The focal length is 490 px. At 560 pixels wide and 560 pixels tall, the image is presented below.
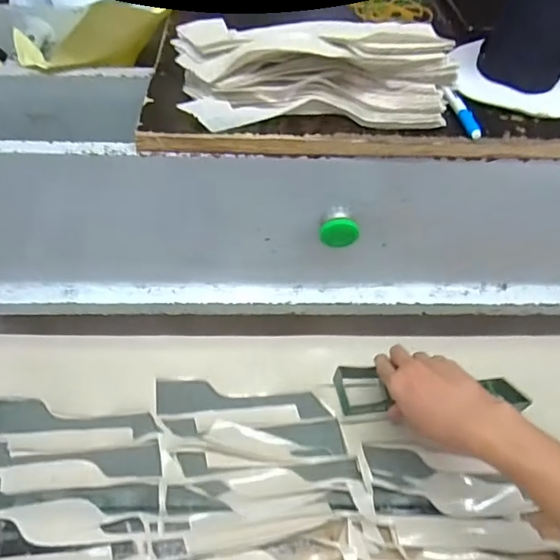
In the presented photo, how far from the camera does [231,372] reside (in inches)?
24.02

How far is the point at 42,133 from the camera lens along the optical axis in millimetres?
581

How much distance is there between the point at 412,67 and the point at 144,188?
1.676ft

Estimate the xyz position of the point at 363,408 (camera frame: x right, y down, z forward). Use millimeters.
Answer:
(94, 146, 553)

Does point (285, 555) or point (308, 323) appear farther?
point (308, 323)

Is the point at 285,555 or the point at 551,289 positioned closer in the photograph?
the point at 285,555

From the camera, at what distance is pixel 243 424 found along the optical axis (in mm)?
584

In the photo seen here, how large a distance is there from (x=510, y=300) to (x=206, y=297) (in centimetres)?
36.0

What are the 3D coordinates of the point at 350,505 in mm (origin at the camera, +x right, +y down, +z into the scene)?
(76, 244, 529)

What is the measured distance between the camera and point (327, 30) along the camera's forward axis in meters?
0.387

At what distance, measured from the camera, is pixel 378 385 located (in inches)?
21.70

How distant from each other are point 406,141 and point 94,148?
0.267 metres

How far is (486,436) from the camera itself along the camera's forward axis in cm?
41.2

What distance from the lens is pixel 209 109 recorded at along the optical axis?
16.17 inches

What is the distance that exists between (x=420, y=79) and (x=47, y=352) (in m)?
0.533

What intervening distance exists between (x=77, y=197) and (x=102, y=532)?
0.472 meters

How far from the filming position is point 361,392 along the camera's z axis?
1.807 feet

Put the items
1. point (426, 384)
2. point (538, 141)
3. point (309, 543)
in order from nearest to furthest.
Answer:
1. point (538, 141)
2. point (426, 384)
3. point (309, 543)

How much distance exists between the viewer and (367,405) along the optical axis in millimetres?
550

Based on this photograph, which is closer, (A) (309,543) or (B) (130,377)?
(A) (309,543)

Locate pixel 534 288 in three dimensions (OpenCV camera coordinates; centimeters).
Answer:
(30.6, 1.1, 58.8)

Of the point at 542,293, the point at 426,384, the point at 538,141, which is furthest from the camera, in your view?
the point at 542,293

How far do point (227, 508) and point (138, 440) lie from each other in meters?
0.129
